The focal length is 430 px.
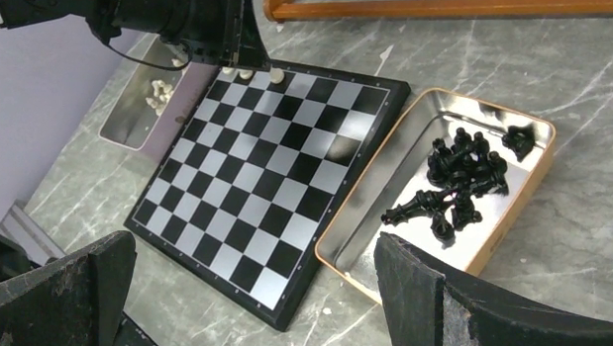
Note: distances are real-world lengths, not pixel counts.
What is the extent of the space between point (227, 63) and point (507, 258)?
1.029 feet

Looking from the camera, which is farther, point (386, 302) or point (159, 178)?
point (159, 178)

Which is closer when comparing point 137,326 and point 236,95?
point 137,326

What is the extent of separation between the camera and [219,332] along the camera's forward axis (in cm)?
44.2

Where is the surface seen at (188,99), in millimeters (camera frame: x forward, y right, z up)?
(593, -166, 103)

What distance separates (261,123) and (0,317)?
460 mm

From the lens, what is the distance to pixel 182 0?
379mm

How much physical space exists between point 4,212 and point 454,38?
0.766 m

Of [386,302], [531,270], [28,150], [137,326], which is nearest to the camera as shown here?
[386,302]

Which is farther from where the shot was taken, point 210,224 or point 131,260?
point 210,224

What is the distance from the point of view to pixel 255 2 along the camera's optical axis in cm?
66.6

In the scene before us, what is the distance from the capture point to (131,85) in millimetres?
642

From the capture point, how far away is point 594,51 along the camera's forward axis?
0.407 meters

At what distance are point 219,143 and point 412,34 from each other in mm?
262

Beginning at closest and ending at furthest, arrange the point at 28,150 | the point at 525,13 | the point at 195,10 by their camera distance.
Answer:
the point at 195,10
the point at 525,13
the point at 28,150

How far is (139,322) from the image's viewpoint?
49.2 centimetres

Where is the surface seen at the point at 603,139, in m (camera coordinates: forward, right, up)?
(0.372, 0.242, 0.027)

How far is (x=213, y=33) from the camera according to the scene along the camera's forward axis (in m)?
0.415

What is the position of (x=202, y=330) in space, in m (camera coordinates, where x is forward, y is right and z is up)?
(0.450, -0.113, -0.171)

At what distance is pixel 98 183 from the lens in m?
0.644

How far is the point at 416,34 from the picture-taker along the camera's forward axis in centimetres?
50.2

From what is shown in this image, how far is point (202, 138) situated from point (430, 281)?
0.492 meters

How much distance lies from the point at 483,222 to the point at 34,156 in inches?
28.69
